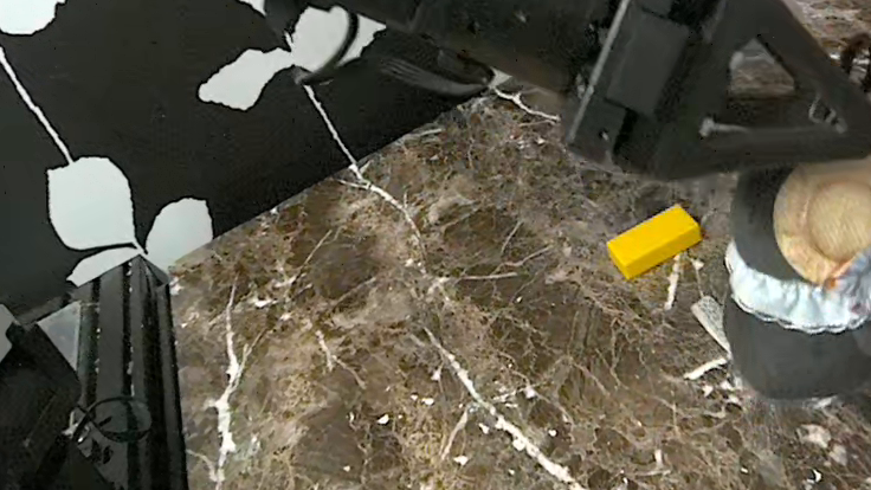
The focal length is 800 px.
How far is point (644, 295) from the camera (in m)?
0.525
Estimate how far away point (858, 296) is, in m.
0.297
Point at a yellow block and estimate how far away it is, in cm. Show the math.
Pixel: (665, 237)
Opposite edges: (614, 263), (694, 220)
Apparent size = sqrt((694 - 614)^2 + (263 - 220)^2) = 91 px
Physical size: about 6.2 cm
Depth = focal length * physical size / apparent size = 800 * 6.2 / 91 = 54.5 cm
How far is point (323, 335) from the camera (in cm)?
59.4
